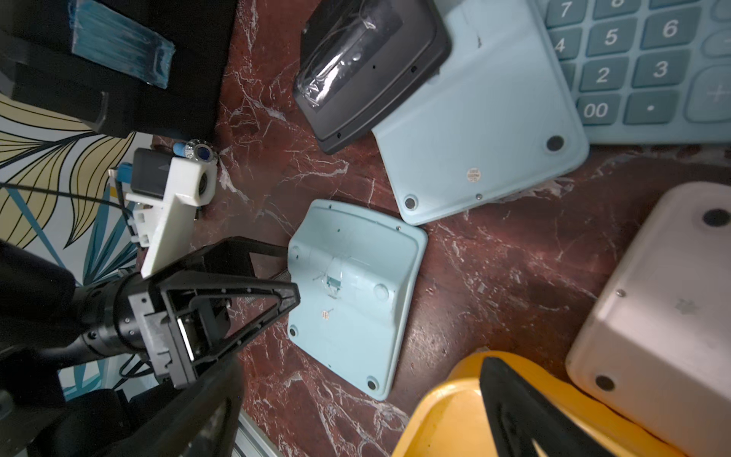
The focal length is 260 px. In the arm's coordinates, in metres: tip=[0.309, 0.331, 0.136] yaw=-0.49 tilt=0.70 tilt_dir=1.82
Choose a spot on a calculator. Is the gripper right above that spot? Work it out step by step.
Calculator: at (643, 54)
Where the gripper would land: (438, 299)
Offset right in the picture ~ 0.109 m
Offset up in the picture ~ 0.134 m
Picture right, in the arm's axes = (cos(yaw), sin(yaw)) = (cos(-0.49), sin(-0.49)) = (0.882, -0.471)
Picture up, in the arm's axes = (-sin(yaw), cos(yaw)) = (0.471, 0.882)
Move = offset right * picture right + offset up * picture up = 0.109 * (0.882, -0.471) + 0.134 * (0.471, 0.882) = (0.159, 0.067) m
Target = tip + move = (0.309, 0.331) + (0.159, 0.067) = (0.468, 0.398) m
Length of the move = sqrt(0.159**2 + 0.067**2) = 0.173 m
Lined up (within 0.02 m)? 0.173 >= 0.02, so no
